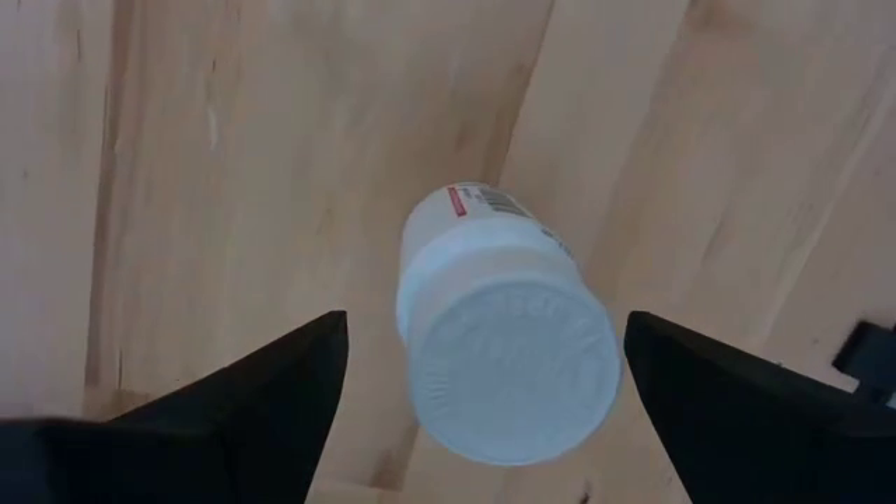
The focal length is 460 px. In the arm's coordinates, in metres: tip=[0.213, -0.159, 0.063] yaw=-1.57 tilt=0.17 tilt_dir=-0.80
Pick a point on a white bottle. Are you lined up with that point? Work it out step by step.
White bottle: pixel (507, 343)
Where the gripper would land: (493, 335)
Error right in the picture ≈ -0.002 m
Error up in the picture ≈ 0.008 m
Picture right, in the arm's axes = (cos(yaw), sin(yaw)) = (cos(-1.57), sin(-1.57)) = (0.001, -1.000)
Picture up, in the arm's axes = (-sin(yaw), cos(yaw)) = (1.000, 0.001)
Move = error right × picture right + error up × picture up = -0.002 × (0.001, -1.000) + 0.008 × (1.000, 0.001) = (0.008, 0.002) m
Goal = tip + move = (0.213, -0.159) + (0.008, 0.002) = (0.221, -0.157) m
Distance to move = √(0.008² + 0.002²) = 0.008 m
Lined up (within 0.02 m)? 0.008 < 0.02, so yes
